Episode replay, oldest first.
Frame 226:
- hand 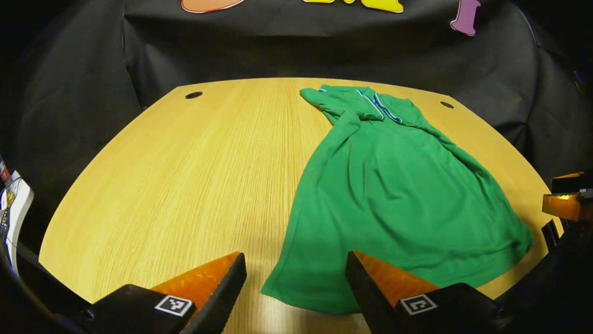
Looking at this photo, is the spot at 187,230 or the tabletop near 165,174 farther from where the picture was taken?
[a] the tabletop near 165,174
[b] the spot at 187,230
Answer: a
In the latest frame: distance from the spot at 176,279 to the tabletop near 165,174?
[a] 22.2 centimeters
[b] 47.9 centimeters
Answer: a
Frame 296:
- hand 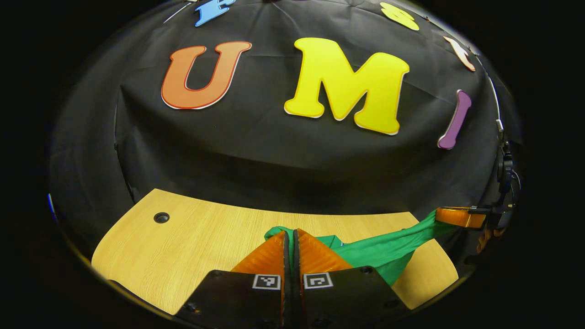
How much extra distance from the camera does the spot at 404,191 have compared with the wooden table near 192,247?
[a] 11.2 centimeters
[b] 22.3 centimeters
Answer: b
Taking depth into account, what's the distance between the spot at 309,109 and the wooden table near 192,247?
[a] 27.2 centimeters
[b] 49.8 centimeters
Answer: b
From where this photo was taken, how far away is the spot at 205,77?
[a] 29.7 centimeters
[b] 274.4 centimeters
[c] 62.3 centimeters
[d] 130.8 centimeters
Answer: a
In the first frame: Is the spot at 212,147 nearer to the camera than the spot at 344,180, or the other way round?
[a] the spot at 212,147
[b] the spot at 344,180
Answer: b
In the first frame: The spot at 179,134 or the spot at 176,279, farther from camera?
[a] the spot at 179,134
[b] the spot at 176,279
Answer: a
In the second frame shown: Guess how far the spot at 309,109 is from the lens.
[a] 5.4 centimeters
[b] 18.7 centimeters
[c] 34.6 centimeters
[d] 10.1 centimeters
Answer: c
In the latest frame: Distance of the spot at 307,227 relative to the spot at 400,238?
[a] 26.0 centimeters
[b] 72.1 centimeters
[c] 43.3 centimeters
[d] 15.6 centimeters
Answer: a
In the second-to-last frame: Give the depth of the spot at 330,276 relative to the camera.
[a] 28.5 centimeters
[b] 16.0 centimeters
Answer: b
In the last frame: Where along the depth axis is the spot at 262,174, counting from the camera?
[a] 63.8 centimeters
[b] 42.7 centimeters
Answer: b
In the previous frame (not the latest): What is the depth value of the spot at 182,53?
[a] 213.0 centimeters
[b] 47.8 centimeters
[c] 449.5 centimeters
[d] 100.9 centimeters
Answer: b
